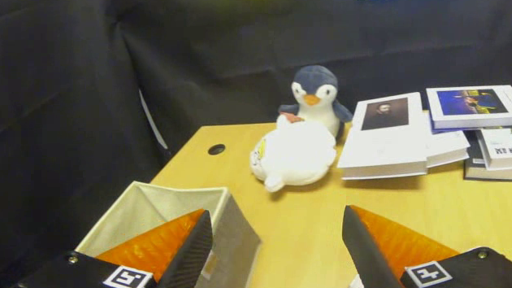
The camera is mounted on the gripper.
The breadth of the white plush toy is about 7 in.
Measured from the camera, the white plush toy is 20 in away.
